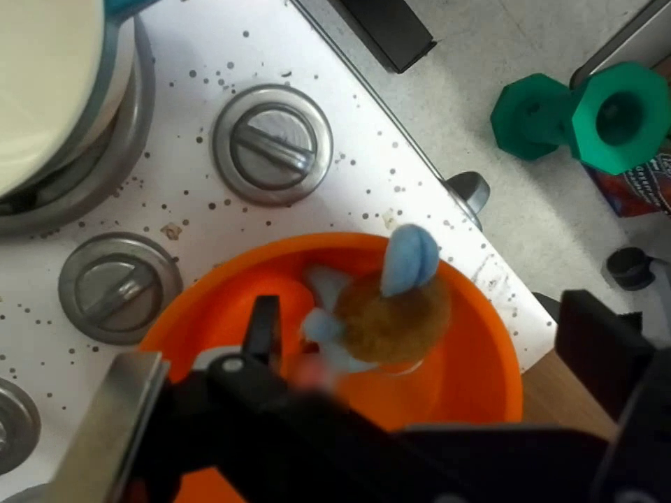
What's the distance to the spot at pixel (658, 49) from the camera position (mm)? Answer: 807 mm.
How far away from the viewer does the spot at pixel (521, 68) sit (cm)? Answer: 83.2 cm.
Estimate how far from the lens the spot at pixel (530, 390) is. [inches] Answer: 10.5 in.
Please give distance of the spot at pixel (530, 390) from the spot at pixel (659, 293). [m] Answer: 0.767 m.
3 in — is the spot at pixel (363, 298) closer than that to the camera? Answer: No.
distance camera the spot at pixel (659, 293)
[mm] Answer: 884 mm.
